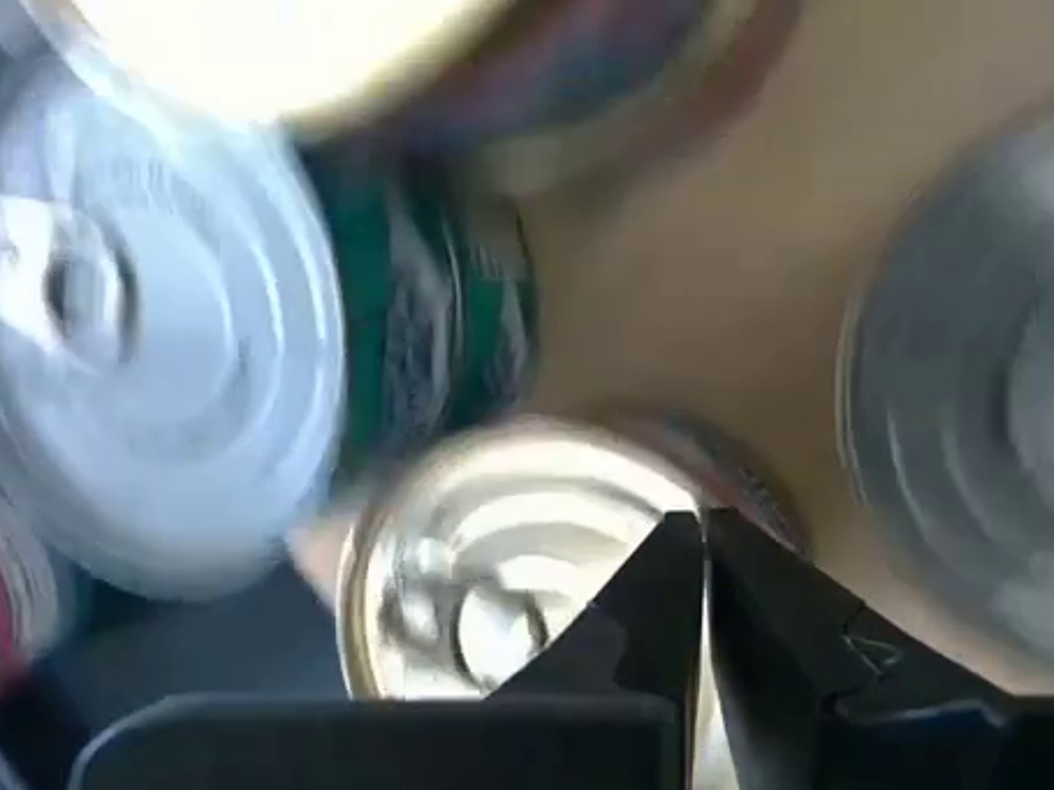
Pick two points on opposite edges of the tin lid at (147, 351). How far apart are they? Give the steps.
Physical size ≈ 7.6 cm
Endpoints: (96, 93), (197, 597)
Size in the image = √((197 - 96)² + (597 - 93)²) = 514 px
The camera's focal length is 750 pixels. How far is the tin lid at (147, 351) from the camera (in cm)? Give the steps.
Distance = focal length × physical size / size in the image = 750 × 7.6 / 514 = 11.1 cm
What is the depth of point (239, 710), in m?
0.04
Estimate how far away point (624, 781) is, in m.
0.04
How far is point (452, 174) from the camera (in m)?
0.12
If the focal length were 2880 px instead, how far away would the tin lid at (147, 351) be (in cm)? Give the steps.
Distance = focal length × physical size / size in the image = 2880 × 7.6 / 514 = 42.6 cm
